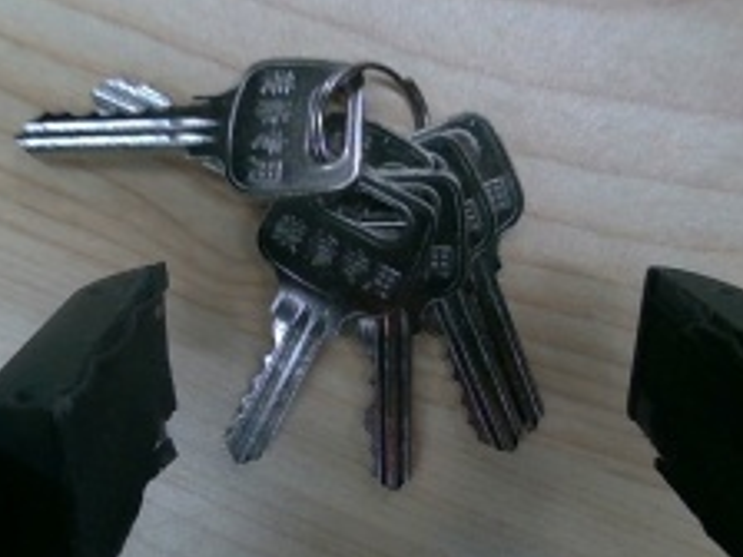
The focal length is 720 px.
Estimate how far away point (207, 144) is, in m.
0.103
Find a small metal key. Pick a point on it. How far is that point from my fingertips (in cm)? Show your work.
Where the fingertips would meet: pixel (400, 316), depth ≈ 11.2 cm
Small metal key: pixel (273, 134), depth ≈ 10.1 cm
Forward = object depth − fingertip depth = 10.1 − 11.2 = -1.1 cm
Right of the fingertips ≈ -1.9 cm
Down from the fingertips ≈ -2.6 cm
Straight-line distance = √(forward² + right² + down²) = √((-1.1)² + (-1.9)² + (-2.6)²) = 3.4 cm
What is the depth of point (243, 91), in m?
0.101
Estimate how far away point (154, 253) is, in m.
0.110
